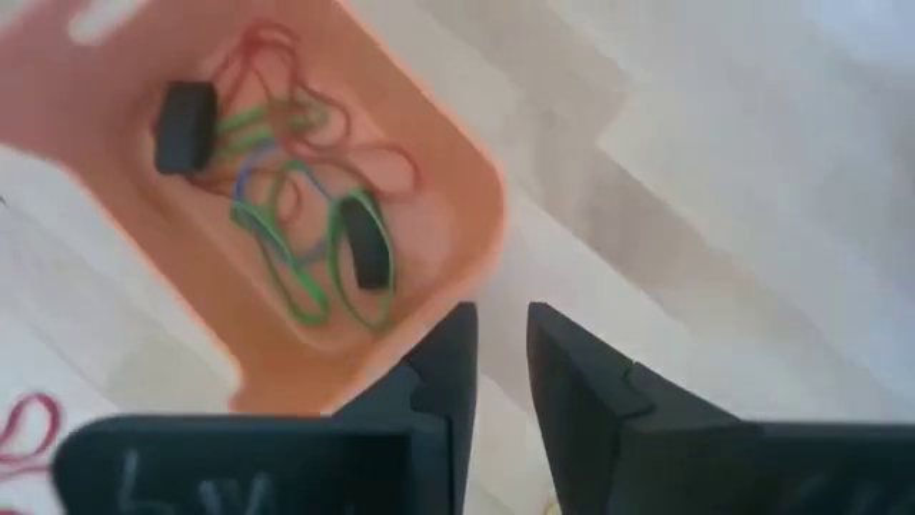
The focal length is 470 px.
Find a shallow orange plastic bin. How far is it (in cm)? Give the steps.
Position in the image: (80, 92)
Edges: (138, 250), (378, 42)
Size in the image = √((378 - 138)² + (250 - 42)²) = 318 px
Physical size ≈ 14.2 cm
Depth = focal length · physical size / size in the image = 470 · 14.2 / 318 = 21.0 cm
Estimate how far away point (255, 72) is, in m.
0.26
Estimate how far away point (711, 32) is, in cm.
27.3
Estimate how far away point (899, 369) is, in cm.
25.9
